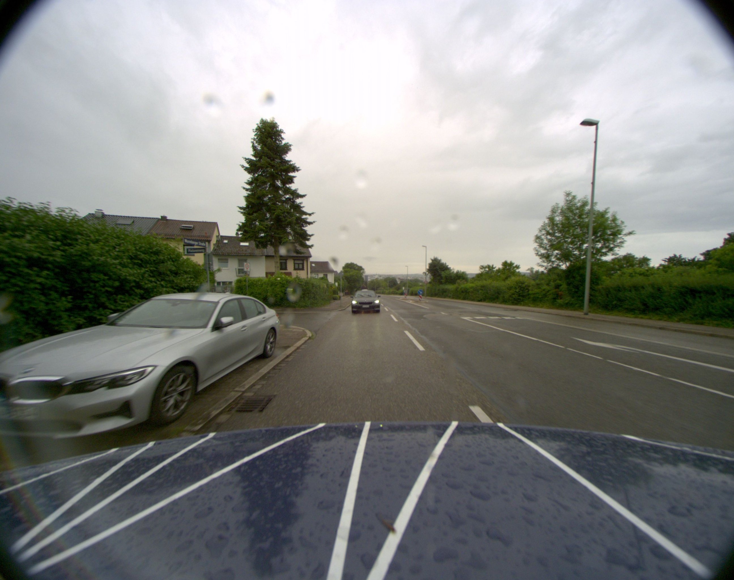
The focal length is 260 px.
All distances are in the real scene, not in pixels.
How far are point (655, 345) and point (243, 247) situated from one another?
122ft

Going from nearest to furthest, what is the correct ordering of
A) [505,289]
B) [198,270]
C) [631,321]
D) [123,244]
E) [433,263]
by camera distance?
[123,244], [198,270], [631,321], [505,289], [433,263]

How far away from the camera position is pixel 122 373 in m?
2.64

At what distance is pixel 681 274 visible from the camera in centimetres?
1197

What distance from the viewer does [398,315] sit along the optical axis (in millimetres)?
15228

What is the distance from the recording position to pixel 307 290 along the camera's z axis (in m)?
19.5

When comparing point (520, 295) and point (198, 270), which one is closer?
point (198, 270)

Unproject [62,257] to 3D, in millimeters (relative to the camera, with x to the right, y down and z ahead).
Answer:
(-7438, -850, 6263)

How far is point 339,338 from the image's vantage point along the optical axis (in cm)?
891

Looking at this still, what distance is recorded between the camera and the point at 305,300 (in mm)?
19380

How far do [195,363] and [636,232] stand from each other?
21171 millimetres

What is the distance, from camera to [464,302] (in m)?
30.0

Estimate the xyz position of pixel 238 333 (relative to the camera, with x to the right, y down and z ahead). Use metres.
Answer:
(-2.26, 0.71, 4.50)

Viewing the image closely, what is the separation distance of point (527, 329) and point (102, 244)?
45.3ft

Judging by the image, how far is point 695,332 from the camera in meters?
9.25

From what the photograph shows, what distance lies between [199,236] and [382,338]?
30672 millimetres

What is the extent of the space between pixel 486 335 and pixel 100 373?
8.98 m

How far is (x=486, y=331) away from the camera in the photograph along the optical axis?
9370 millimetres

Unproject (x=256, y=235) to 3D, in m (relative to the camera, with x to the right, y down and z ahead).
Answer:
(-10.67, -5.52, 24.70)

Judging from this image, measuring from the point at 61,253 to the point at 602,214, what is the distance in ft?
78.7

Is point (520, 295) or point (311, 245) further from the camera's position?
point (311, 245)

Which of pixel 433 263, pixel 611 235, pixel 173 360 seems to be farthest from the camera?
pixel 433 263
